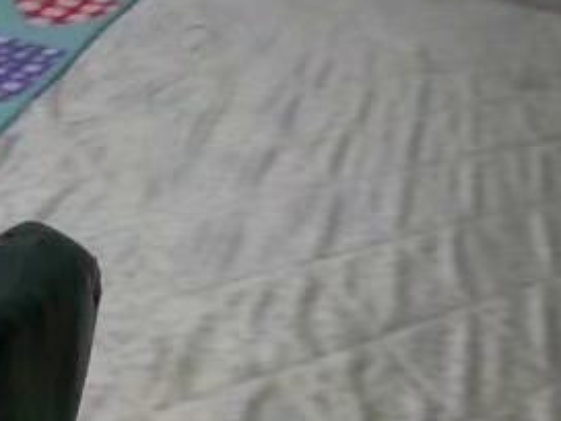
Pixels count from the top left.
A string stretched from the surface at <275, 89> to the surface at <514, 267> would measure 14.1 inches.
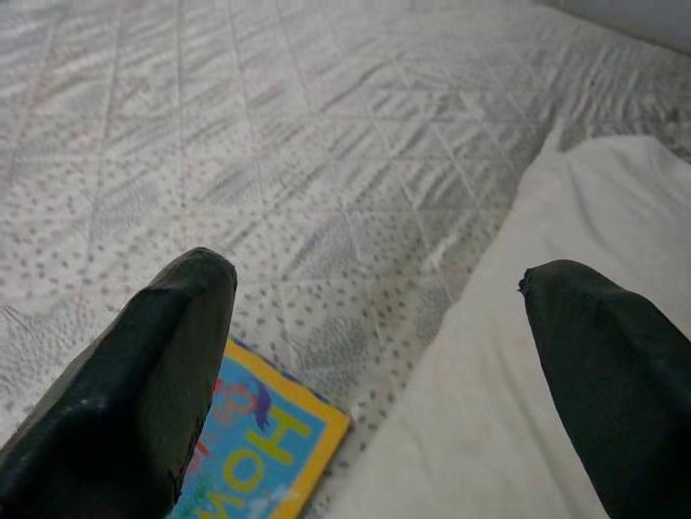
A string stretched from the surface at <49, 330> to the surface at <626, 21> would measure 51.4 inches.
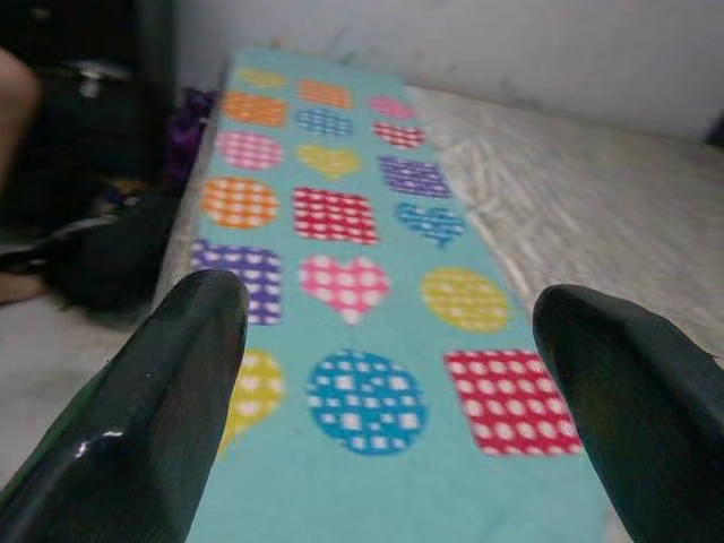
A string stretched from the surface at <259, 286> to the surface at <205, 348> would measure 21.1 inches.
